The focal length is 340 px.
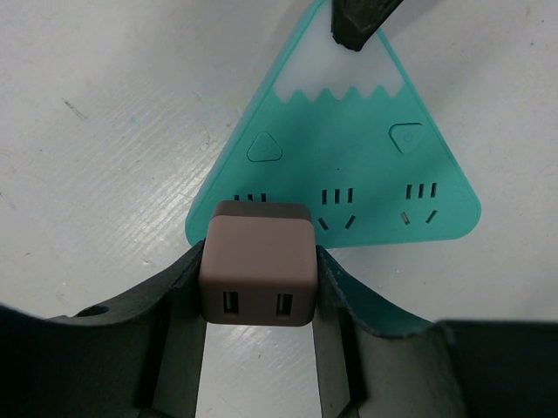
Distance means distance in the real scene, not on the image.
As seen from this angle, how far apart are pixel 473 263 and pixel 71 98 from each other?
0.255 m

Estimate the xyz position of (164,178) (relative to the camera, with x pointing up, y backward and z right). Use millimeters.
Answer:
(19, -195, -65)

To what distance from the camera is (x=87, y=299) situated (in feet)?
0.663

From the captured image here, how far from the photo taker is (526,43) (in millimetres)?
195

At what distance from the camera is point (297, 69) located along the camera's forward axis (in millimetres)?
145

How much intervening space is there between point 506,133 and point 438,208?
0.246 ft

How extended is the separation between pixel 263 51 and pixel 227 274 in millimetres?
135

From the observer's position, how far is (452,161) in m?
0.165

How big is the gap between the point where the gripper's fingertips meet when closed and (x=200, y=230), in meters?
0.036

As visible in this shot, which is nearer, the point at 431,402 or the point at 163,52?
the point at 431,402

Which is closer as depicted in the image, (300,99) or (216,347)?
(300,99)

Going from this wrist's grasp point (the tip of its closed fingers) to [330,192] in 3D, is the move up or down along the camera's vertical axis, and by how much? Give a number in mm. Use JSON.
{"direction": "up", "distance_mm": 27}

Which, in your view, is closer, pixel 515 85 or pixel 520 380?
pixel 520 380

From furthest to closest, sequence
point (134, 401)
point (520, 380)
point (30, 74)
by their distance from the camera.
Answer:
point (30, 74) → point (134, 401) → point (520, 380)

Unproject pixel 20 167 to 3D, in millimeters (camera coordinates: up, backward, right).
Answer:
(25, -190, -145)

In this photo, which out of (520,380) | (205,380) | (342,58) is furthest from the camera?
(205,380)

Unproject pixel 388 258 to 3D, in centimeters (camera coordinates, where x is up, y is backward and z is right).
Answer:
(-2.9, -20.8, 6.7)

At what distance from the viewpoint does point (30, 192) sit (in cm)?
19.3

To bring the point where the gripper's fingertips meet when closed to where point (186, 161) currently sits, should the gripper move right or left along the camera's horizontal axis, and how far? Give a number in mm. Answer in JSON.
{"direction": "left", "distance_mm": 46}

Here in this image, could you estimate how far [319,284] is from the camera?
0.114 meters

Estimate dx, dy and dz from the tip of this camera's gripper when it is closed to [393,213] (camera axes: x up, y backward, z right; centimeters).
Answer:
(1.6, -2.3, 6.5)

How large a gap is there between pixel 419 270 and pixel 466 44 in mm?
134

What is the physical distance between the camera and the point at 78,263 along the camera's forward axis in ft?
0.653

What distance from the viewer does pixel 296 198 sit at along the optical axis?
165 mm

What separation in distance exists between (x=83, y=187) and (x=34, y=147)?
0.034 metres

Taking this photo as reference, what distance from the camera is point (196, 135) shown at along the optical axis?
0.632 ft

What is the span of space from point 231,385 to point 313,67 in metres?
0.190
